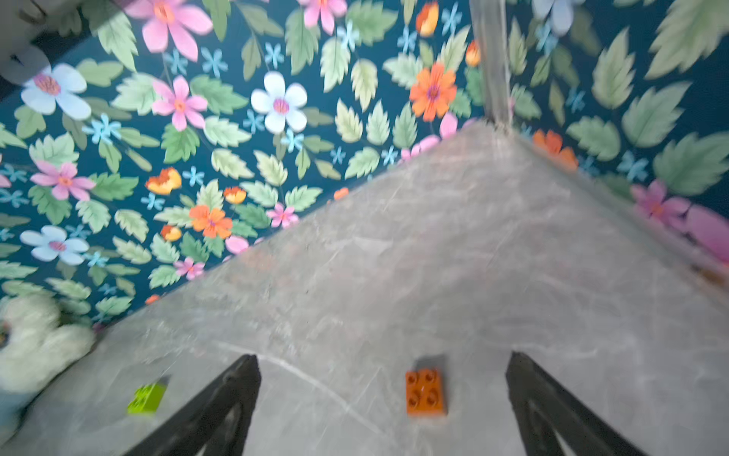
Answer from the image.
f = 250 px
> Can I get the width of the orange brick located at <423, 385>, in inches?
Roughly 1.3 in.
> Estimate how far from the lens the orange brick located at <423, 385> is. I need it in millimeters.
Approximately 237 mm.
